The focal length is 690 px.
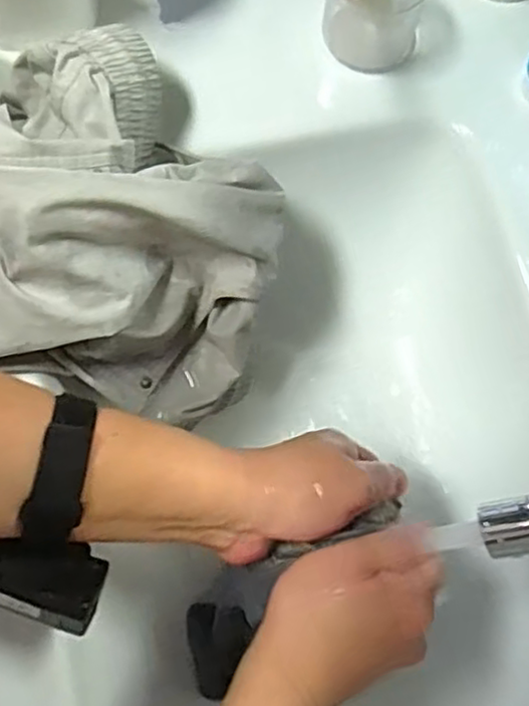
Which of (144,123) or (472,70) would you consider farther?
(472,70)

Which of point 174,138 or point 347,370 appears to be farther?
point 347,370

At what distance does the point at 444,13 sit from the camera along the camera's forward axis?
1.731ft

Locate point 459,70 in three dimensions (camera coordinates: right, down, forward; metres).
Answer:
(0.156, -0.226, 0.527)

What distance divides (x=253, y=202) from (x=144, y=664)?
1.056 feet

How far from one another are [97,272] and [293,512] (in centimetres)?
17.9

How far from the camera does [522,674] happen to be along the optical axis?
51.8cm

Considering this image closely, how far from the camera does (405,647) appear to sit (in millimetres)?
365

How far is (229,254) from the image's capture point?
17.88 inches

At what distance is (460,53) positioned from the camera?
531 millimetres

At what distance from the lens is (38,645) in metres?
0.42

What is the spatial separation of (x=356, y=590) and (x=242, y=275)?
0.20 meters

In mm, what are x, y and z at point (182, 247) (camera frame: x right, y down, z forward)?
(-55, -71, 451)

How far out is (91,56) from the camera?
0.43 metres

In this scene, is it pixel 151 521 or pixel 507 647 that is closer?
pixel 151 521

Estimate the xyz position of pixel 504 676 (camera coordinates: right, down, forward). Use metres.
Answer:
(0.171, 0.228, 0.521)

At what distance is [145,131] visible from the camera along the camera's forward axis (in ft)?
1.54

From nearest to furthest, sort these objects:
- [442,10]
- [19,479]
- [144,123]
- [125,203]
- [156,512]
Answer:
[19,479], [156,512], [125,203], [144,123], [442,10]

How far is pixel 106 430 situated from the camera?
1.104 ft

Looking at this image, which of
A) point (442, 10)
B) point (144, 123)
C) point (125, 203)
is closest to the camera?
point (125, 203)

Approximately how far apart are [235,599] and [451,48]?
438mm

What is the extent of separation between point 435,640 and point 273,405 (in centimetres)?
21.2

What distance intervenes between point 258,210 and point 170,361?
12.7 centimetres
